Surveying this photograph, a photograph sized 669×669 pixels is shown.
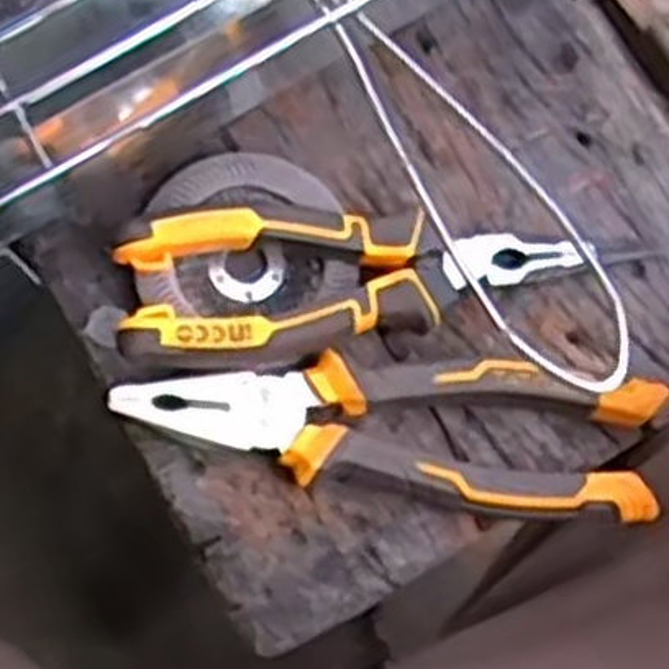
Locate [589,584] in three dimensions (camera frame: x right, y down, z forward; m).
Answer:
(0.098, 0.096, 0.483)

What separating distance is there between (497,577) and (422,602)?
0.33 meters

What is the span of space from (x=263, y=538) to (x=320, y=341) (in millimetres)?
73

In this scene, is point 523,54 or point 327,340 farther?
point 523,54

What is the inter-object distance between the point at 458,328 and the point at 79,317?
0.14m

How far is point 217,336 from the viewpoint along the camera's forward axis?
16.74 inches

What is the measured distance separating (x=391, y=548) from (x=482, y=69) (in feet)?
0.64

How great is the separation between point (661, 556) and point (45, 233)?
26.5cm

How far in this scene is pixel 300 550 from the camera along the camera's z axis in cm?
44.1

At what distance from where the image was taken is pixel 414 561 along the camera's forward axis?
44.7 centimetres

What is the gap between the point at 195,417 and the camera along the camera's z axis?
1.423 feet

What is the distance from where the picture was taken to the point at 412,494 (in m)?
0.44

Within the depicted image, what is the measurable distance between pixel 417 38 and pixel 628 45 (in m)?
0.49

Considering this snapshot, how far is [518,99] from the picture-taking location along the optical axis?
1.634ft

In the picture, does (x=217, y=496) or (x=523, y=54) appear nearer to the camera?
(x=217, y=496)

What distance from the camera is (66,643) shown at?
82.6 cm

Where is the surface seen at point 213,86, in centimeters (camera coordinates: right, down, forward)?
(-4.4, -9.0, 44.5)

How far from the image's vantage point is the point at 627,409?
44.9 centimetres

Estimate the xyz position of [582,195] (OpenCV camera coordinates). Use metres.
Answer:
(0.098, -0.055, 0.488)

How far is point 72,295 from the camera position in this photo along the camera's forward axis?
0.46 metres

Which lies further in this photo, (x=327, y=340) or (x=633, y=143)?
(x=633, y=143)
